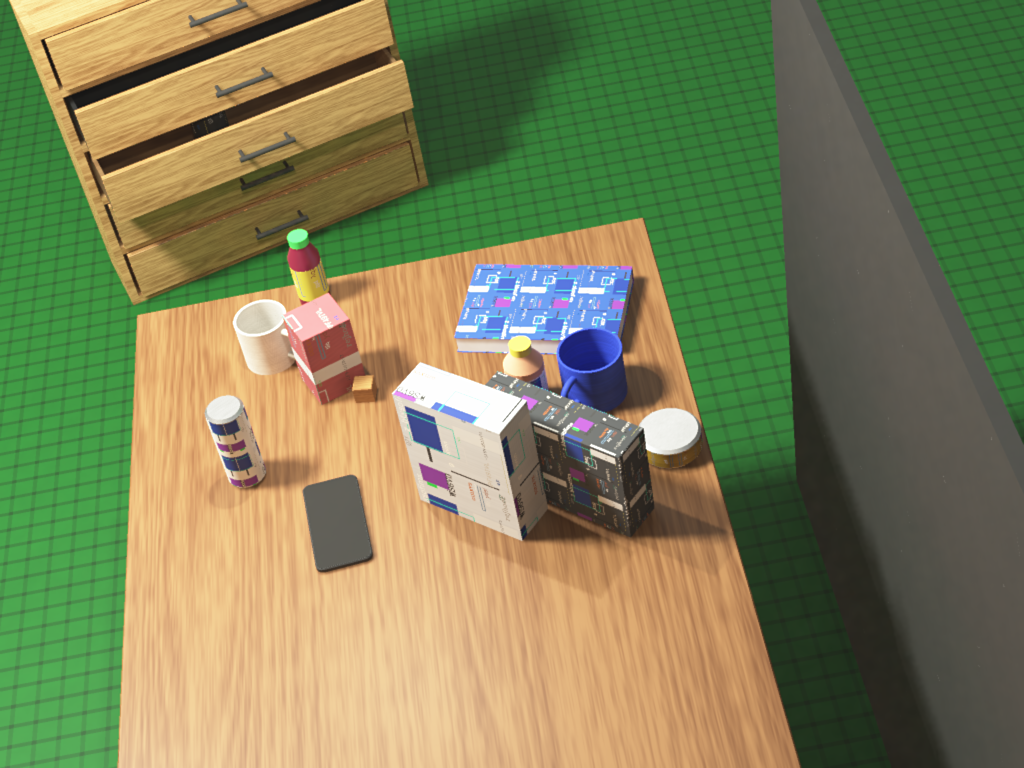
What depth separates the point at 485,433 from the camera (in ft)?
7.28

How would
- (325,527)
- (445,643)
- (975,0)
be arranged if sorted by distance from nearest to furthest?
(445,643)
(325,527)
(975,0)

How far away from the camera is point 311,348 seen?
2.51m

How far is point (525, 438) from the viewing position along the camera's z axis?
7.424ft

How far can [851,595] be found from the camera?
2861 millimetres

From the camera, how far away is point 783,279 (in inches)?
142.93

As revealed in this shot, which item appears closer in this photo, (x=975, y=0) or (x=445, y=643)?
(x=445, y=643)

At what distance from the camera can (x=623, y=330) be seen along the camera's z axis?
8.527ft

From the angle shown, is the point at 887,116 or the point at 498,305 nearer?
the point at 498,305

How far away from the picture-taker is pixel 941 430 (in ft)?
6.54

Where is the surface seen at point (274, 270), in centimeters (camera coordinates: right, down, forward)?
(-51.1, -24.4, 388.8)

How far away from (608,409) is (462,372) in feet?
0.76

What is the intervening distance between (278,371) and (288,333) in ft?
0.34

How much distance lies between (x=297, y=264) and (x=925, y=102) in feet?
6.04

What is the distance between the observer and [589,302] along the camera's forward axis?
8.567 ft

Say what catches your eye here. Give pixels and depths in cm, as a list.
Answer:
- book [541, 304]: 262.3 cm
- mug [264, 337]: 259.2 cm

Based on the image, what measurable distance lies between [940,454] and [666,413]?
1.589 feet

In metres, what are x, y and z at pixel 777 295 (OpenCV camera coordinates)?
(0.528, -0.176, 3.599)
